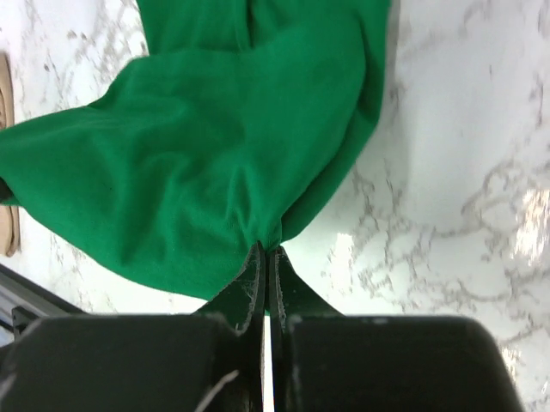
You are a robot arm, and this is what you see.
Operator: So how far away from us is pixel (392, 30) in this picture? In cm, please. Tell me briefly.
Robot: Pixel (392, 30) lies at roughly 18 cm from the camera.
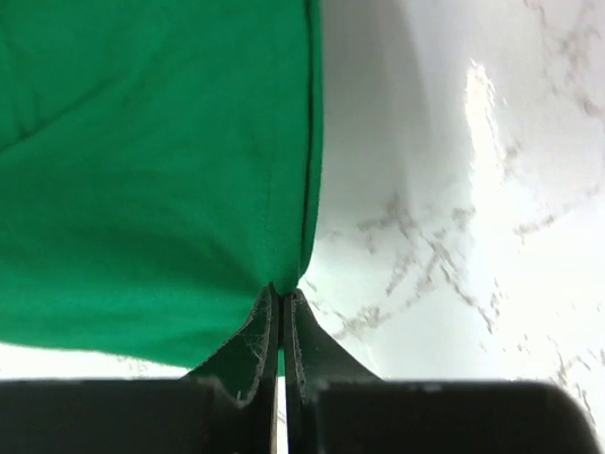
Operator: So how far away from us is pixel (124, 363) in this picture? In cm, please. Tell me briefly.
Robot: Pixel (124, 363) lies at roughly 30 cm from the camera.
